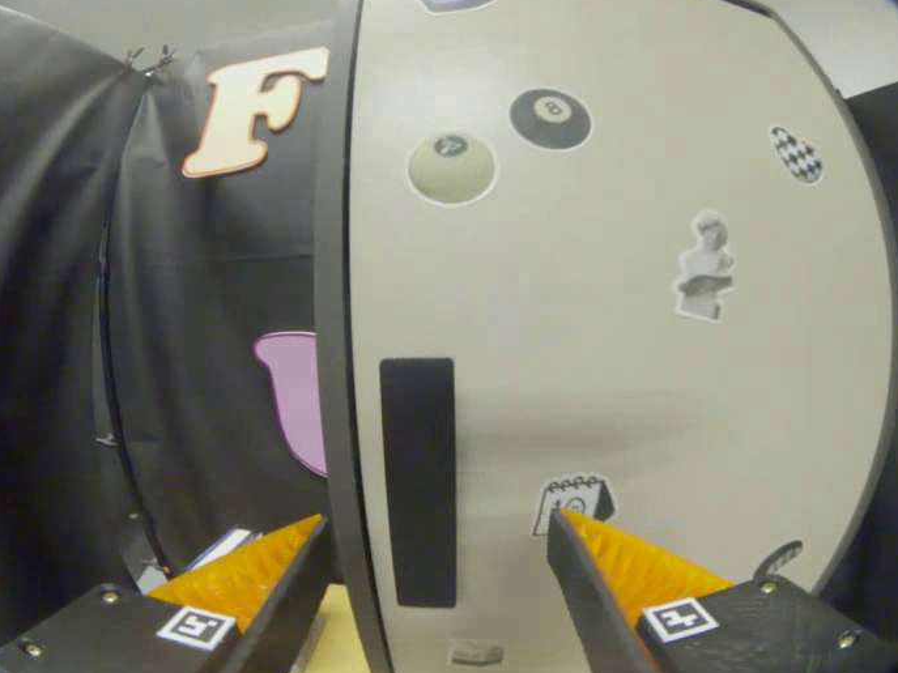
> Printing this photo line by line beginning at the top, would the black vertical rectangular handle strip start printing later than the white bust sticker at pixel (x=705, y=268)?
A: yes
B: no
A
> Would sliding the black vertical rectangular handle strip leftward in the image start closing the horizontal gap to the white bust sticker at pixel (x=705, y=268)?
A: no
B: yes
A
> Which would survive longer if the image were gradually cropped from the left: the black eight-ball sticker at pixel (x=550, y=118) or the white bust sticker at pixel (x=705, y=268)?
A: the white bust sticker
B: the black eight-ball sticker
A
